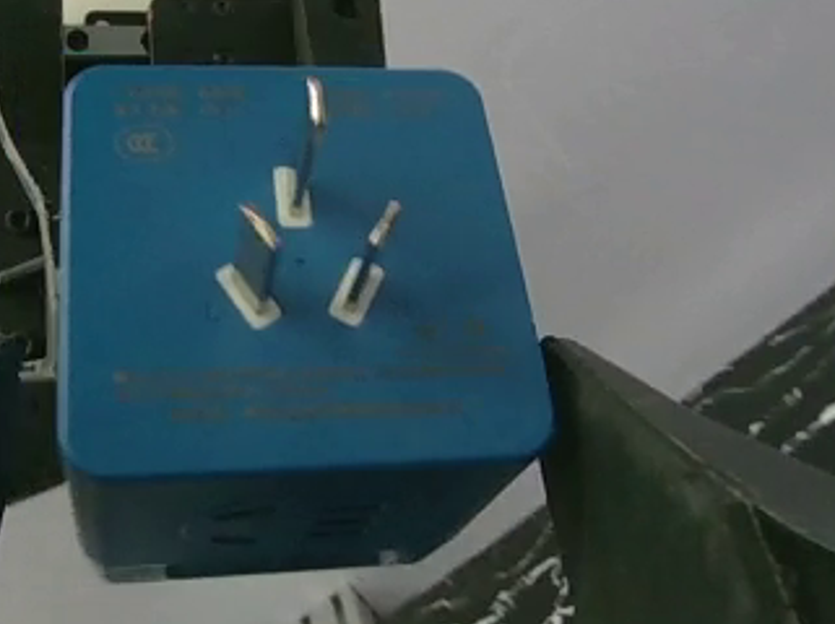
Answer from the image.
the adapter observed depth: 12.2 centimeters
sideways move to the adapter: Right: 0.4 centimeters
